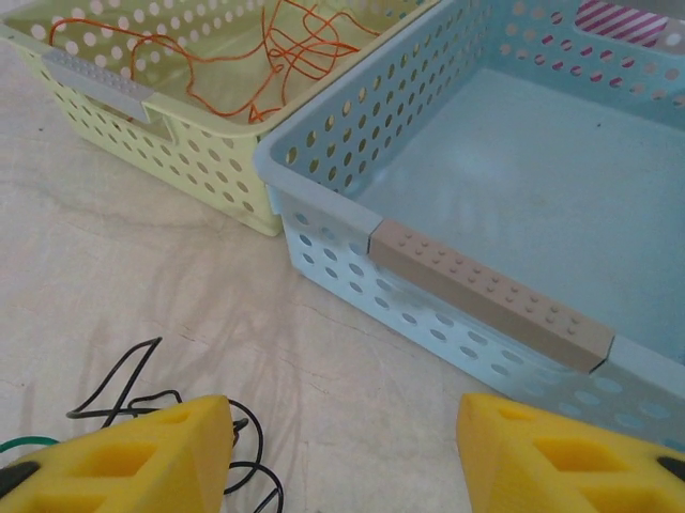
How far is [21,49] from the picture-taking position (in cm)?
23.2

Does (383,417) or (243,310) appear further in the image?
(243,310)

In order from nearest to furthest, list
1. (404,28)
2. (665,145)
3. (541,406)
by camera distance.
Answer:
(541,406)
(404,28)
(665,145)

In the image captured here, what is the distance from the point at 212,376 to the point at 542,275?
18.3 centimetres

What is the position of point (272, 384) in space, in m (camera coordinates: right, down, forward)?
(-0.031, 0.060, 0.198)

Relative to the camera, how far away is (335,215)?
0.496 ft

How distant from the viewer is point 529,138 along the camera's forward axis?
1.006 ft

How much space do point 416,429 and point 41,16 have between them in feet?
1.082

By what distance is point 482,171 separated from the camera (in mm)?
285

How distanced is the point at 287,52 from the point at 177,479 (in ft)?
1.263

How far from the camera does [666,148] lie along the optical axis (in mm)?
299

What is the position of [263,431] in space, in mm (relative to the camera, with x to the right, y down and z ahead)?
(-33, 77, 185)

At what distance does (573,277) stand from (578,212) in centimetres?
5.3

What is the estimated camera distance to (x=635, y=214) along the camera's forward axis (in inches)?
10.26

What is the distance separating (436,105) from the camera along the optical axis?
31.6cm

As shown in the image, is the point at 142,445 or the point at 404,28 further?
the point at 404,28

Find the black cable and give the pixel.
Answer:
(136, 372)

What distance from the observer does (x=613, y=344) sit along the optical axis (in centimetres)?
11.9
